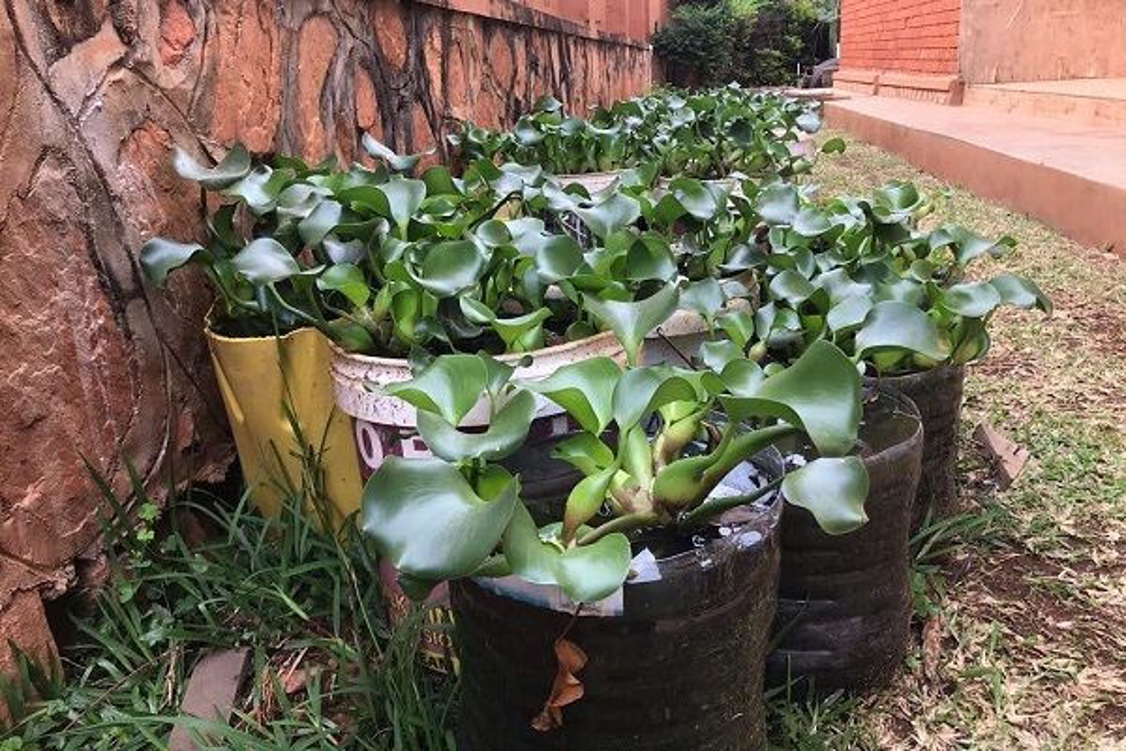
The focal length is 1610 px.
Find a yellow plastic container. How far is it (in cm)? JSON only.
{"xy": [271, 425], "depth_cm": 184.8}
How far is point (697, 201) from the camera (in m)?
2.037
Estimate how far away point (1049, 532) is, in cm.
201.3
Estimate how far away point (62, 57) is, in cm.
176.0
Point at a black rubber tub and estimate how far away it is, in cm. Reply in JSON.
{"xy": [631, 650], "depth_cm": 137.7}
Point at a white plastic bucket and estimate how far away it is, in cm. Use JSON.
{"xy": [404, 438], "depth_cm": 165.2}
